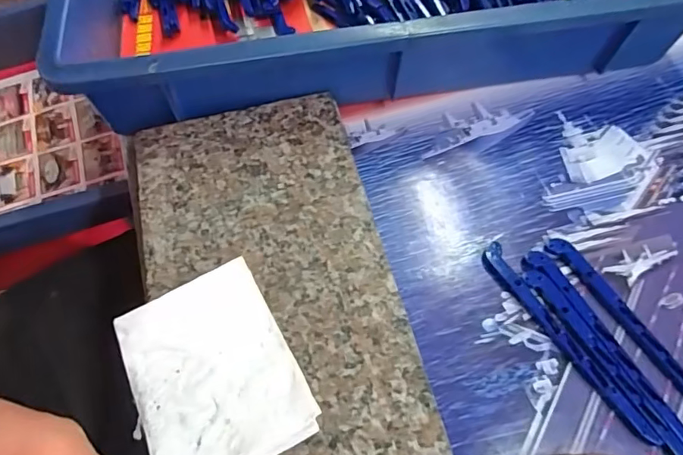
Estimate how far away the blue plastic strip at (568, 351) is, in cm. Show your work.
Edge pixels: (484, 248), (656, 447)
Actual size ≈ 14.2 cm
Size in the image = √((656 - 484)² + (447 - 248)²) = 263 px
Focal length ≈ 490 px
Distance = focal length · actual size / size in the image = 490 · 14.2 / 263 = 26.5 cm
